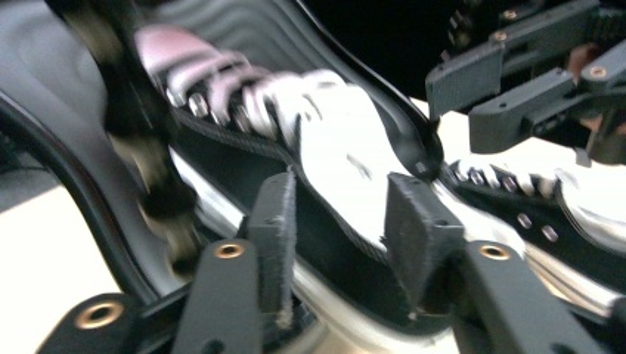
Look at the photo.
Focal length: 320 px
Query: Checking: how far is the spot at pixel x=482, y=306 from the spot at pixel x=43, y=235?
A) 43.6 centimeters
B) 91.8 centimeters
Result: A)
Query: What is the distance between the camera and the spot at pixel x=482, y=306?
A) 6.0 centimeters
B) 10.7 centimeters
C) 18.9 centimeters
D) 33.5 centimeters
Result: A)
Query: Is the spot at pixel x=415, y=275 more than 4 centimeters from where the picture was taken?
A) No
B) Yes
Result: B)
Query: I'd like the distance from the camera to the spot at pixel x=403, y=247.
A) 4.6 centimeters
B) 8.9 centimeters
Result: B)
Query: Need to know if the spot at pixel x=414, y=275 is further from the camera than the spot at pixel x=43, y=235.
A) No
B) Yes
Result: A)
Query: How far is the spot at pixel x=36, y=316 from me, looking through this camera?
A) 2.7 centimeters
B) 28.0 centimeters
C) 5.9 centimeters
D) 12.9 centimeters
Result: B)
